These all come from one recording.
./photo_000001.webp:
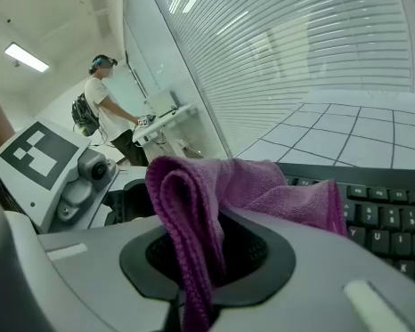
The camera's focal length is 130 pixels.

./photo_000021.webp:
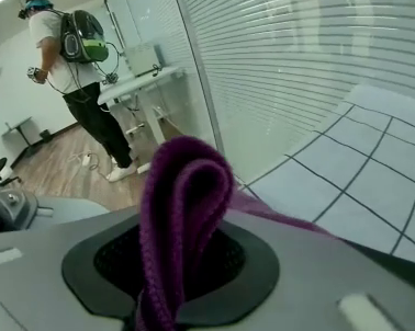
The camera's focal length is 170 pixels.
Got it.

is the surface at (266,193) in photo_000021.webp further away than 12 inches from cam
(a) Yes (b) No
(b)
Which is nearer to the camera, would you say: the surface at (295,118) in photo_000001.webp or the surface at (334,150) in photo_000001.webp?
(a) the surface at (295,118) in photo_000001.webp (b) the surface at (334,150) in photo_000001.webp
(b)
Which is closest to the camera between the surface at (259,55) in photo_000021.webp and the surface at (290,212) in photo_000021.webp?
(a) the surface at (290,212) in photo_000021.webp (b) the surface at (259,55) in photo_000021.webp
(a)
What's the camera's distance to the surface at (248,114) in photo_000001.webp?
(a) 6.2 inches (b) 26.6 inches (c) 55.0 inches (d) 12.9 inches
(b)
